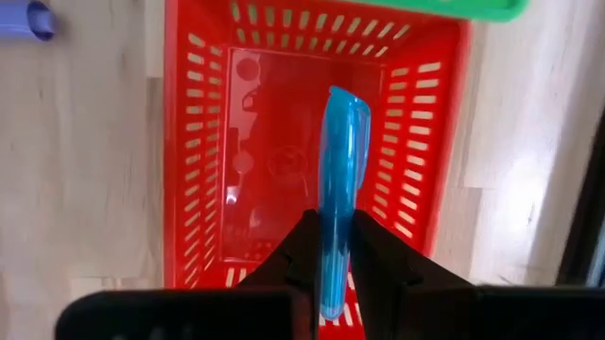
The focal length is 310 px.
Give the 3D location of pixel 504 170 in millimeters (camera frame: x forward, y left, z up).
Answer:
(198, -129, 0)

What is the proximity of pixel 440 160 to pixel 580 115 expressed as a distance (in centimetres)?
14.0

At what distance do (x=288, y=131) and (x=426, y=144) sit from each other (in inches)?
2.92

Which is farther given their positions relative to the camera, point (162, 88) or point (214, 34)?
point (162, 88)

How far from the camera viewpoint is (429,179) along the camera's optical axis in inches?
5.38

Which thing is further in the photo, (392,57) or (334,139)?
(392,57)

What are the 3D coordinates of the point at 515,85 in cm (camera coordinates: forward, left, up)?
(18.6, -12.8, 5.2)

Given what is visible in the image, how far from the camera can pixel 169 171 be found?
0.12 meters

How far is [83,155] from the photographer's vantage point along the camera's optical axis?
166mm

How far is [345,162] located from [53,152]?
16.7 centimetres

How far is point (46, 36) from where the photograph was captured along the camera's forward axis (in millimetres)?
146

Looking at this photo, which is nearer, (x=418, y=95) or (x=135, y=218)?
(x=418, y=95)

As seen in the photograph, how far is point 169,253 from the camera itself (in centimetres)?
12.3

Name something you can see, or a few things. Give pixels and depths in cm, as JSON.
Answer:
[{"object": "light blue marker", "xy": [339, 190], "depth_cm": 9.3}, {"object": "red slotted basket", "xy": [194, 142], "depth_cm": 13.1}]

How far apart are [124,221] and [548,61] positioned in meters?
0.27

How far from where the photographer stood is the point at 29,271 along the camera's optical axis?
0.18 m

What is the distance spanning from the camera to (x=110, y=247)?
0.18 meters

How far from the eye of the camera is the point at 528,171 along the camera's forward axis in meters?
0.20
